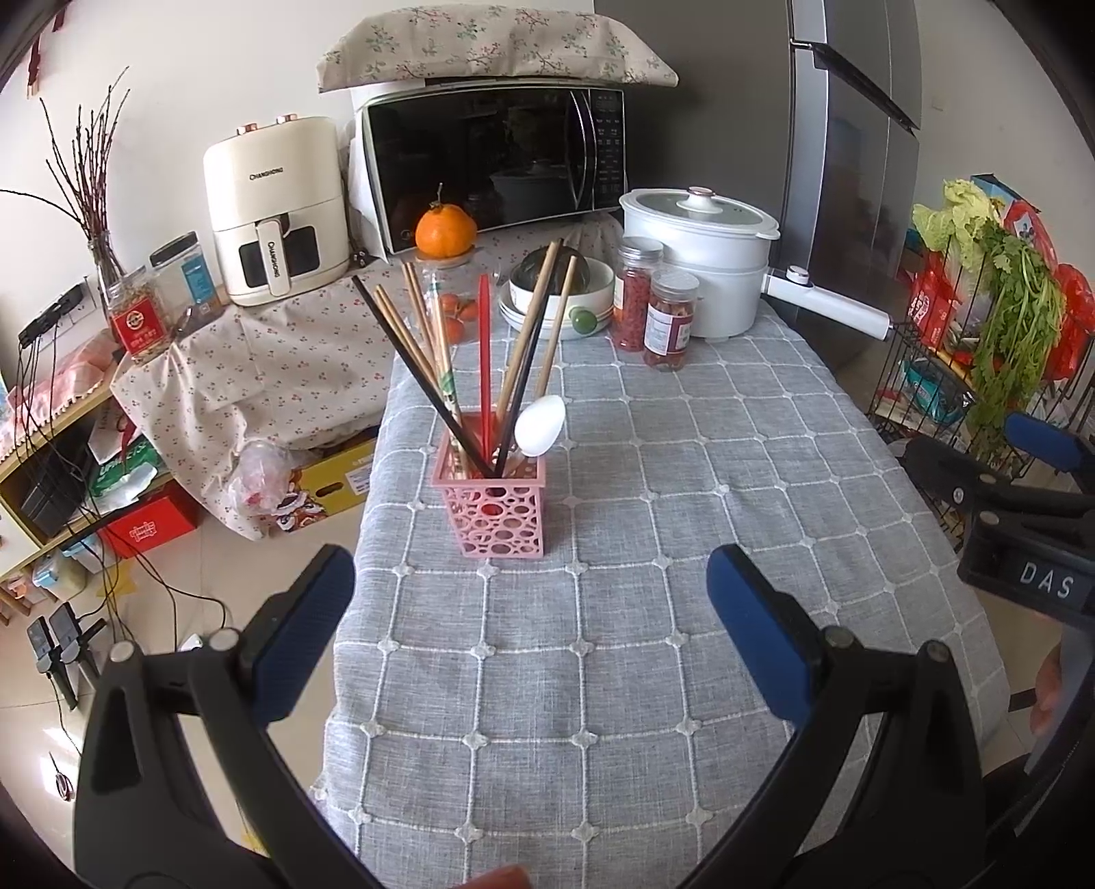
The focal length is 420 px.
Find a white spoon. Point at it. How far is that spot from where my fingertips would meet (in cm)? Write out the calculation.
Where the fingertips would meet: pixel (528, 540), depth: about 13.1 cm
White spoon: pixel (538, 427), depth: about 26.5 cm
Forward = object depth - fingertip depth = 26.5 - 13.1 = 13.4 cm
Right of the fingertips: about 0.6 cm
Down from the fingertips: about -3.7 cm
Total distance = sqrt(forward^2 + right^2 + down^2) = sqrt(13.4^2 + 0.6^2 + (-3.7)^2) = 13.9 cm
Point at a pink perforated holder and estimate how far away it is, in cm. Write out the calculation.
Position in the image: (496, 517)
Opposite edges: (441, 495), (542, 498)
Size in pixels = sqrt((542 - 441)^2 + (498 - 495)^2) = 101 px
True size: about 6.8 cm
Depth = focal length * true size / size in pixels = 420 * 6.8 / 101 = 28.3 cm
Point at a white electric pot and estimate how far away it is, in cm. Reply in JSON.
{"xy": [720, 239], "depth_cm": 43.3}
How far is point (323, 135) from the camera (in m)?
0.47
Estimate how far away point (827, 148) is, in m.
0.43
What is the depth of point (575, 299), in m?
0.51
